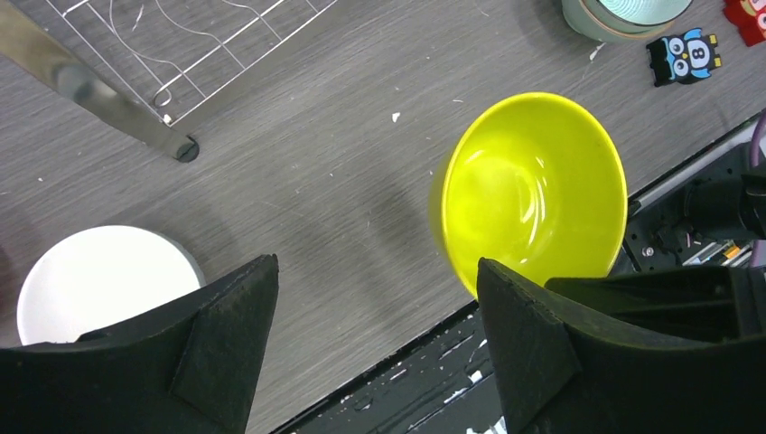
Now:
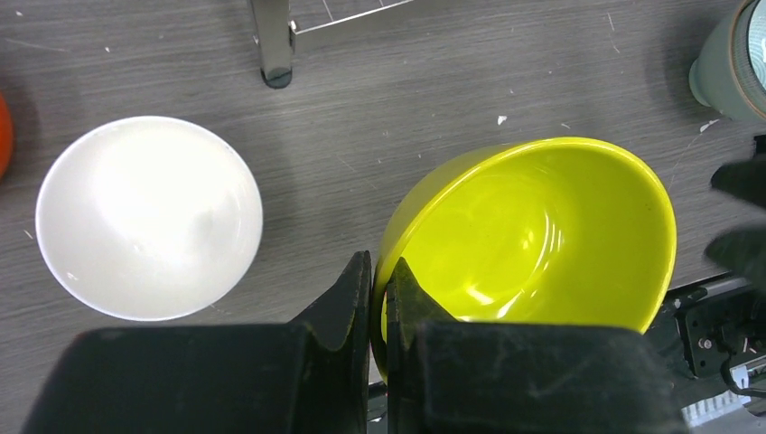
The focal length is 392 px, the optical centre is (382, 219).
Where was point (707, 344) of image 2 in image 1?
[650, 251]
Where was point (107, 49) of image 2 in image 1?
[40, 179]
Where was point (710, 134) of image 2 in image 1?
[601, 58]
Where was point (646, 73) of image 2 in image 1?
[521, 25]
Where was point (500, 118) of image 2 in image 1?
[395, 116]
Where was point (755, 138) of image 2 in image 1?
[648, 47]
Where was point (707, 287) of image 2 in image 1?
[640, 200]
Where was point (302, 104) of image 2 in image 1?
[215, 167]
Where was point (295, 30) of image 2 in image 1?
[170, 122]
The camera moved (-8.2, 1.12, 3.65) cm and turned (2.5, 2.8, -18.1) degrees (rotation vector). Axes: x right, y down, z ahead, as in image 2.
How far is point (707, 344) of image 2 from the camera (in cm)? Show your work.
Match in image 1: (650, 251)
Lens distortion: small
Corrected for the turn = (650, 251) rotated by (-2.5, -2.8, 18.1) degrees = (600, 344)
Parallax in x = 600 - 707 = -107 px
Pixels from centre = 600 - 382 = 218 px
Depth = (focal length · move right - pixels from centre · move ahead) / parallax = (392 · (-8.2) - 218 · 3.65) / (-107) = (-3214.4 - 795.7) / (-107) = -4010.1 / (-107) = 37.5 cm
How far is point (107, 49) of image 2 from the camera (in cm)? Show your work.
Match in image 1: (40, 179)
Lens distortion: small
Corrected for the turn = (40, 179) rotated by (-2.5, -2.8, 18.1) degrees = (37, 84)
Parallax in x = 37 - 107 = -70 px
Pixels from centre = 37 - 382 = -345 px
Depth = (focal length · move right - pixels from centre · move ahead) / parallax = (392 · (-8.2) - (-345) · 3.65) / (-70) = (-3214.4 - (-1259.25)) / (-70) = -1955.15 / (-70) = 27.9 cm
